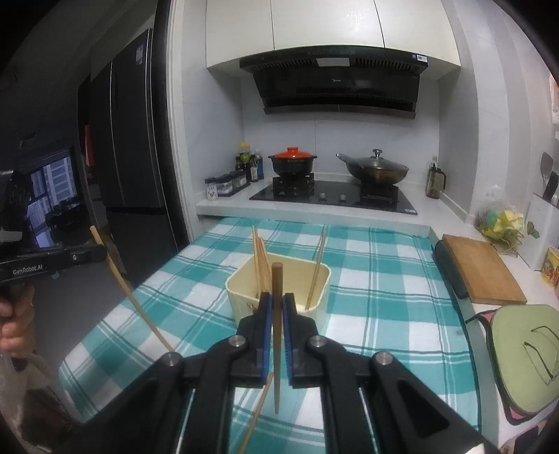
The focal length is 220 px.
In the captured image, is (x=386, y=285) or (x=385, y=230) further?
(x=385, y=230)

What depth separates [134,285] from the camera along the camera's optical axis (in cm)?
163.6

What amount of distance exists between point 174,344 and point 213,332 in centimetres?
8.9

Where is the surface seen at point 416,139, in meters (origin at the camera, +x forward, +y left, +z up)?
(0.959, -0.826, 0.598)

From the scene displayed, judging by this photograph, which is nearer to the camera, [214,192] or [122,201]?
[214,192]

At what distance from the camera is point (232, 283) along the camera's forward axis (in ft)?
1.23

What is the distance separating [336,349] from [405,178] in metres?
1.35

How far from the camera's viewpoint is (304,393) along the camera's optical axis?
0.28m

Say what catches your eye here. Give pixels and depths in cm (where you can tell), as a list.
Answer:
- wooden cutting board (484, 271)
- loose chopstick (256, 415): 24.5 cm
- green mat (521, 346)
- brown chopstick (277, 279)
- dark fridge (129, 140): 88.3 cm
- cream utensil box (238, 300): 34.0 cm

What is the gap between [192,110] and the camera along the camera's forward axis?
822 mm

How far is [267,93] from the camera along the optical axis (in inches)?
39.18

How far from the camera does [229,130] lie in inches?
44.90

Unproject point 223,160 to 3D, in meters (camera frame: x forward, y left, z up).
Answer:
(1.141, 0.297, 0.464)

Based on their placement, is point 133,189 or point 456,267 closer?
point 456,267

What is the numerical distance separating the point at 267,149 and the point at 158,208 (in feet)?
2.54

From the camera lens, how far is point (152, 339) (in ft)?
1.23

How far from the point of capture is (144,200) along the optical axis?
3.412ft

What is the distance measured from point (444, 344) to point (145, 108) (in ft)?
4.52
